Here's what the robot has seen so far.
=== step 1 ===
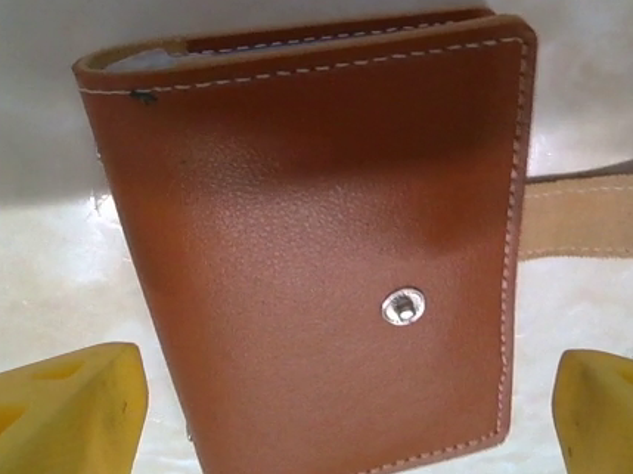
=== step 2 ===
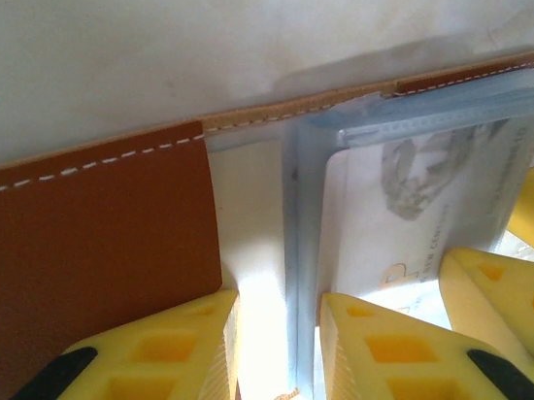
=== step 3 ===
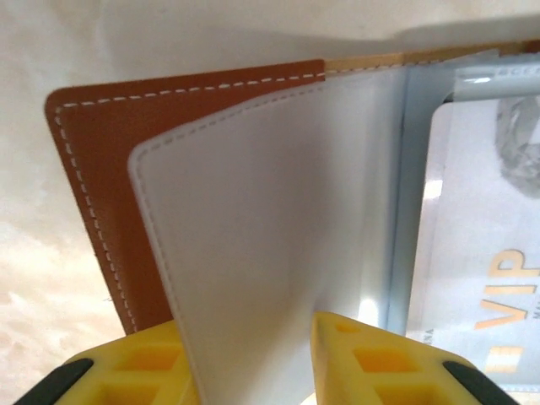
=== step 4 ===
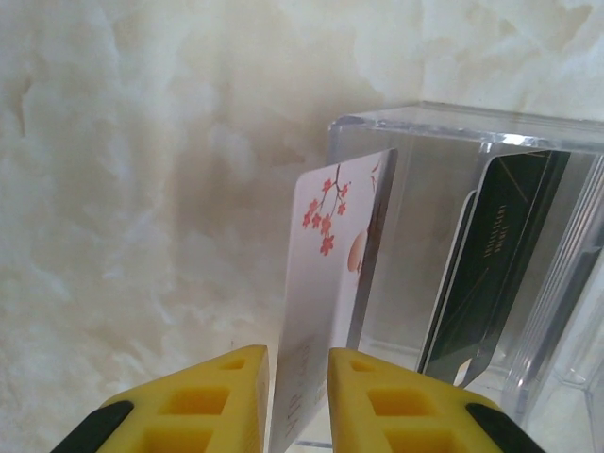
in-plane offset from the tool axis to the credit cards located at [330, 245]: right by 0.8 centimetres; up by 2.8 centimetres
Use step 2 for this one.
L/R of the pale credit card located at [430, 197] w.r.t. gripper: right
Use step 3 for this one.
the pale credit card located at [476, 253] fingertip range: 5.8 centimetres
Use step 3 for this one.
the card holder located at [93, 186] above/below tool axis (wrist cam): up by 4.5 centimetres
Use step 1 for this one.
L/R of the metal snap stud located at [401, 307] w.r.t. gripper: right
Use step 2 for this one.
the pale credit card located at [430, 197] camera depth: 8.7 centimetres
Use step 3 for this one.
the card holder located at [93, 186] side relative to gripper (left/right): left
